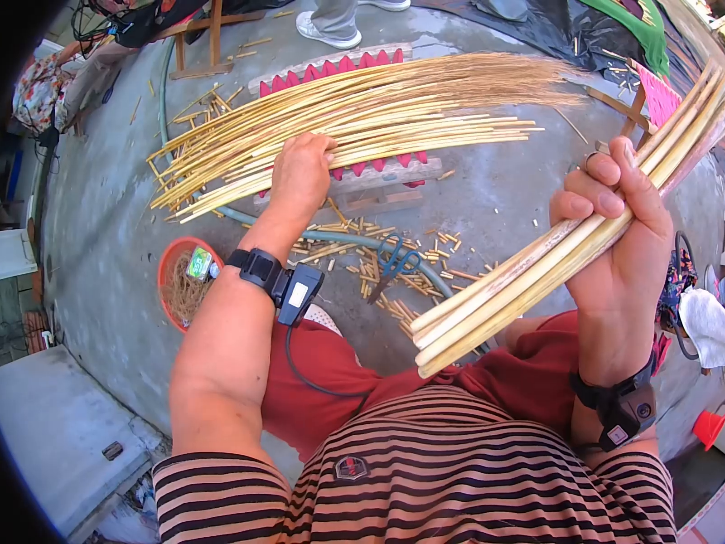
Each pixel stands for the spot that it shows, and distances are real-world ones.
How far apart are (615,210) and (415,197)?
544mm

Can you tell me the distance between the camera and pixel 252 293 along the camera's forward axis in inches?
10.24

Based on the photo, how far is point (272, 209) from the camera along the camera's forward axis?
0.30m

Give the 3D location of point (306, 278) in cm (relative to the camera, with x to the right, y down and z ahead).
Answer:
(-6.0, 0.7, 29.6)

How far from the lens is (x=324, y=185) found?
1.054ft

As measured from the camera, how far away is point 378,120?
36.3 centimetres

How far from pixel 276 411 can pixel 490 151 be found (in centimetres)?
72.9

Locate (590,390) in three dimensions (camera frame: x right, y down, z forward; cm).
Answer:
(17.4, 9.4, 14.8)

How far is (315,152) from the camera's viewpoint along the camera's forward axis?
30.6 cm

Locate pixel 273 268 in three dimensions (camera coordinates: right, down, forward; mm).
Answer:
(-94, -4, 282)

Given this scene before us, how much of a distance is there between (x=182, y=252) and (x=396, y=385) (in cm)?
67.5

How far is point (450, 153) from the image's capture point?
63.6 centimetres

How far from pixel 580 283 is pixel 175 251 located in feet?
2.83

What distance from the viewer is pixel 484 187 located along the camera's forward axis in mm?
634

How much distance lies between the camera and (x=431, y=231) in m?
0.66

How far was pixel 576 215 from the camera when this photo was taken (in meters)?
0.12

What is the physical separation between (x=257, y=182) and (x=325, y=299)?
14.68 inches
